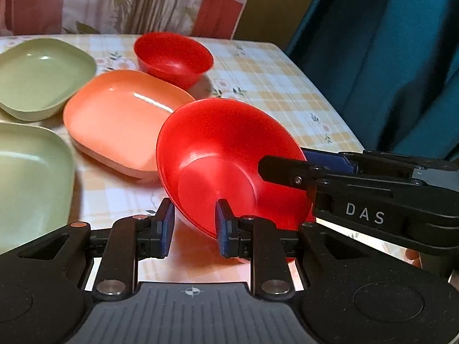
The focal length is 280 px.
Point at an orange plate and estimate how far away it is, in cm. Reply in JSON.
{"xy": [120, 118], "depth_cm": 33.3}
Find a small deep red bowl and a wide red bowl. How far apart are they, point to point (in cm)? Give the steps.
Small deep red bowl: pixel (174, 58), depth ≈ 44.0 cm
Wide red bowl: pixel (225, 163), depth ≈ 22.3 cm
Offset across the image ≈ 15.9 cm
Depth offset = 44.0 - 22.3 = 21.7 cm
Distance = √(offset across the image² + depth offset²) = √(15.9² + 21.7²) = 26.9 cm
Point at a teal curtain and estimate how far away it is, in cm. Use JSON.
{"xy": [404, 17], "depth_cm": 32.6}
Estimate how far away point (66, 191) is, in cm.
23.8
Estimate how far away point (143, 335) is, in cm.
4.4
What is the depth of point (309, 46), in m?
0.649
